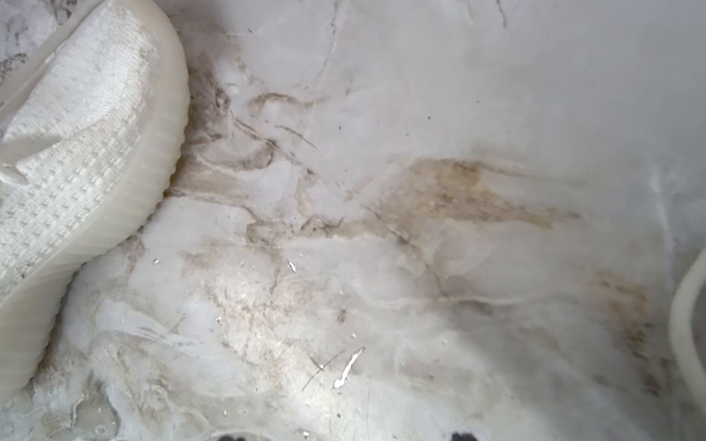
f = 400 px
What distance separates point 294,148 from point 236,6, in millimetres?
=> Roughly 71mm.
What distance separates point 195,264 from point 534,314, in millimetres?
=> Roughly 145mm.
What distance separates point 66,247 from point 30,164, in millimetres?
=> Roughly 38mm.
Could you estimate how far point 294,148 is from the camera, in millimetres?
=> The camera is 169mm from point 294,148.
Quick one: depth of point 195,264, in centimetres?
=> Depth: 18.8cm.
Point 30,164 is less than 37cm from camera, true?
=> yes
